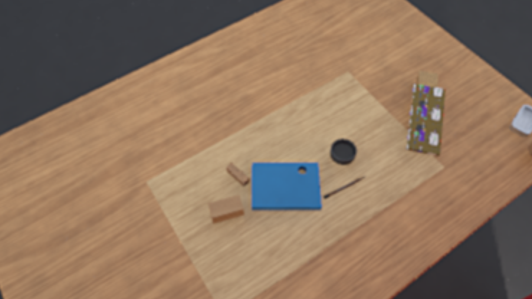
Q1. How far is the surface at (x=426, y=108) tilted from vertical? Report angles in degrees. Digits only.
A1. 79

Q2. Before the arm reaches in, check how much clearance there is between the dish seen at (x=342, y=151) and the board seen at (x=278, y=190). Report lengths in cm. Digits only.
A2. 3.6

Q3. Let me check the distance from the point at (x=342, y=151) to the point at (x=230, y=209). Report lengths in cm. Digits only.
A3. 28.7

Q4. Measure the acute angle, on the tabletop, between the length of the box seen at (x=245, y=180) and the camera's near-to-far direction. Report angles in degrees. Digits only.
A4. 47

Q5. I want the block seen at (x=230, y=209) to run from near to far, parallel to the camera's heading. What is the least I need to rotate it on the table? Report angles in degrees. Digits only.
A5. 72

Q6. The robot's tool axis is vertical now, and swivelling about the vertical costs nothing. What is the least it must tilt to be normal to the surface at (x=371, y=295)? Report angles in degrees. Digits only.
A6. 0

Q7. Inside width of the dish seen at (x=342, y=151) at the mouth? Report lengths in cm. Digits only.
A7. 5.1

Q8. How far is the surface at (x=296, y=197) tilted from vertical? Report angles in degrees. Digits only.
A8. 90

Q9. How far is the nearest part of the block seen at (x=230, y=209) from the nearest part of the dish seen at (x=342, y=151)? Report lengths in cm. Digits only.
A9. 22.3

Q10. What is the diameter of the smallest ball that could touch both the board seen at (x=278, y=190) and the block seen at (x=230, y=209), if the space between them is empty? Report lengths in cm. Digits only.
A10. 1.7

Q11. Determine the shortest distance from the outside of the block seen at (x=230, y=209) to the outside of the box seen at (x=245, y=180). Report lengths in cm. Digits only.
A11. 3.2

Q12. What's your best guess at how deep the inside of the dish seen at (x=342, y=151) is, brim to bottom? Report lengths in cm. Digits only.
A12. 1.7

